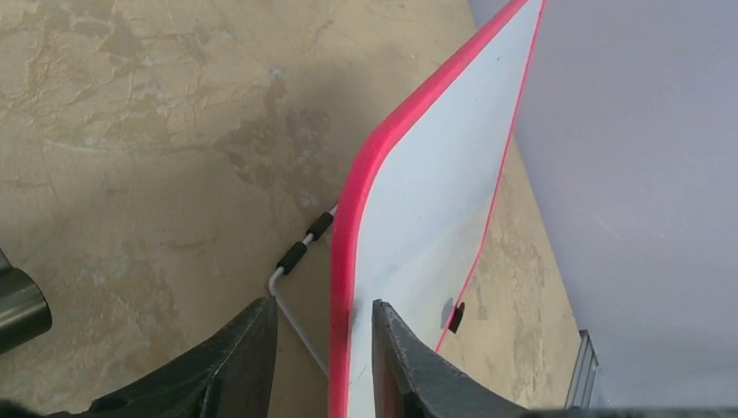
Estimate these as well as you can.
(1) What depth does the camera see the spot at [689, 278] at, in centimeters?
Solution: 80.6 cm
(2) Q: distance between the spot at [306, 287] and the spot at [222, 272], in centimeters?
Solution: 7.4 cm
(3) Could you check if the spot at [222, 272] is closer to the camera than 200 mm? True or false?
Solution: false
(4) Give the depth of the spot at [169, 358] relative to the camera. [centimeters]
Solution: 24.7 cm
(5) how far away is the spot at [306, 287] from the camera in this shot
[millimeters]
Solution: 345 mm
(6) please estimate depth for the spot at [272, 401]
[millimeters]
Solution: 294 mm
